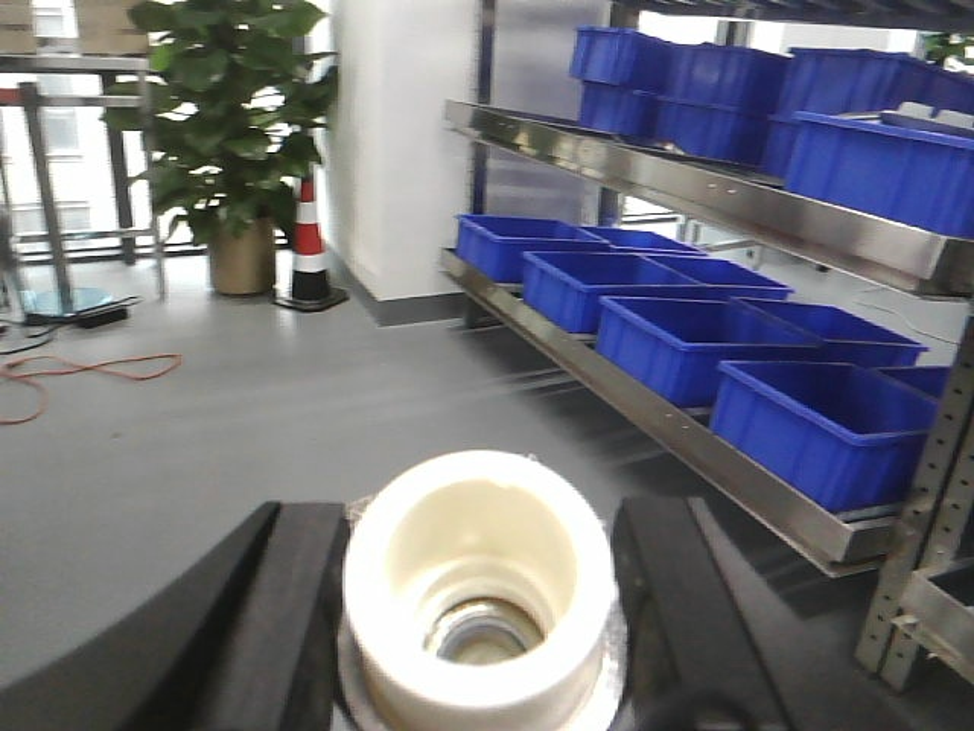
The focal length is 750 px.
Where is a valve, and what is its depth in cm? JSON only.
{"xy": [458, 494], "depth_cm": 11.7}
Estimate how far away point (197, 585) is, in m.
0.089
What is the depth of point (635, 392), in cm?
199.9
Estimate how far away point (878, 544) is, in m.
1.452
